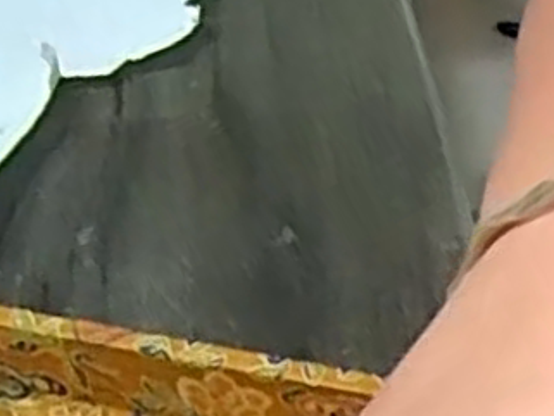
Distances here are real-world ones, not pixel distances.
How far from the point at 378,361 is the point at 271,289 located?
0.118 ft

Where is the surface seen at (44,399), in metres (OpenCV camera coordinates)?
(-0.056, 0.046, 0.283)

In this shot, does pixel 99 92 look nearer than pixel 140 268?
No

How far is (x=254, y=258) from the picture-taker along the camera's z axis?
32.0 cm

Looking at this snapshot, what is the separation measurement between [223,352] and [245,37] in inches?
6.33

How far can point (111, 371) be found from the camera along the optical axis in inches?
10.61

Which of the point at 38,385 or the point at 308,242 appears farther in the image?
the point at 308,242

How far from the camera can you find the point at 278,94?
14.90 inches

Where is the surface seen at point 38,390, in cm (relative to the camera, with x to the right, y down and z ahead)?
(-5.7, 4.4, 28.4)

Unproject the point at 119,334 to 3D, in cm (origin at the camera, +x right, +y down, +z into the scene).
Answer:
(-3.5, 2.8, 26.4)

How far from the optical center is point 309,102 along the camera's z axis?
0.375m

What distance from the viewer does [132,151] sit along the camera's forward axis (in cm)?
35.7

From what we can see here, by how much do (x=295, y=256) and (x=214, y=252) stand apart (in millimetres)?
24

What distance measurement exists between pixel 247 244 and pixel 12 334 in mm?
78

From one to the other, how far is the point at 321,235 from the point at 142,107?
8.1 centimetres

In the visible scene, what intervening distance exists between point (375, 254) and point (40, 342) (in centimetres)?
9.8

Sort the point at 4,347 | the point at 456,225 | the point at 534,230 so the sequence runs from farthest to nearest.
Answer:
the point at 456,225 > the point at 4,347 > the point at 534,230

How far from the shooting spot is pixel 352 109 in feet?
1.209

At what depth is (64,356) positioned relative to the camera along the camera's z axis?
0.270m

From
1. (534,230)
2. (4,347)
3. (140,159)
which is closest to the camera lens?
(534,230)

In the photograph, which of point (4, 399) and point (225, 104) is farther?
point (225, 104)

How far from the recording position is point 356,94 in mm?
372

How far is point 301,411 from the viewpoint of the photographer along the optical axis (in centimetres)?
26.2
